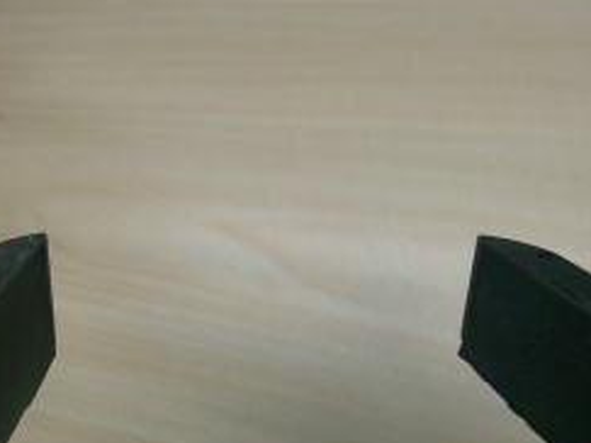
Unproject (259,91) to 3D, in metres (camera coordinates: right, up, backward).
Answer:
(-0.016, 0.054, -0.219)

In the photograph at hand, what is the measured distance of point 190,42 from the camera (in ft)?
0.780

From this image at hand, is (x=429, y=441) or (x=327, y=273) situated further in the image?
(x=327, y=273)

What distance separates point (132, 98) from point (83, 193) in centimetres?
5.1

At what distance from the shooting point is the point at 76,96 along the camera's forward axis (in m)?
0.226

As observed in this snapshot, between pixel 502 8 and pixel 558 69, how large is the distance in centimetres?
3.9

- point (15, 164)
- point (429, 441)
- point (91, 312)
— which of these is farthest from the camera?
point (15, 164)

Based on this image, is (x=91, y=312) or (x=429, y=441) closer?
(x=429, y=441)

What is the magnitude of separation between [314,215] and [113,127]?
9.5 centimetres

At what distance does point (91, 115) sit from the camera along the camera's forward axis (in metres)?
0.218

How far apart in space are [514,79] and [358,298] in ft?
0.354

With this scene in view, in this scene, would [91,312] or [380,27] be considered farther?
[380,27]

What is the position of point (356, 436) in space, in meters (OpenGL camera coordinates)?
(0.016, -0.059, -0.149)

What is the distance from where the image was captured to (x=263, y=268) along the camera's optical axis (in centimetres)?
17.7

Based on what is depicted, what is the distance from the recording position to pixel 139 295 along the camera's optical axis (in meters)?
0.174

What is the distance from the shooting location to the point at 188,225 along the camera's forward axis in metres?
0.187

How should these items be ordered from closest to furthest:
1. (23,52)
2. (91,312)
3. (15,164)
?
1. (91,312)
2. (15,164)
3. (23,52)

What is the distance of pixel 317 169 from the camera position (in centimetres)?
19.7

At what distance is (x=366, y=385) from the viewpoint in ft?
0.514

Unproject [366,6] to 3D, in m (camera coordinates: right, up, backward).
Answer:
(0.030, 0.095, -0.242)

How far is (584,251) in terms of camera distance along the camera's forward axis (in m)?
0.176

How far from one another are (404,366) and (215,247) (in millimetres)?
71

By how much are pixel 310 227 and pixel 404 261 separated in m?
0.033
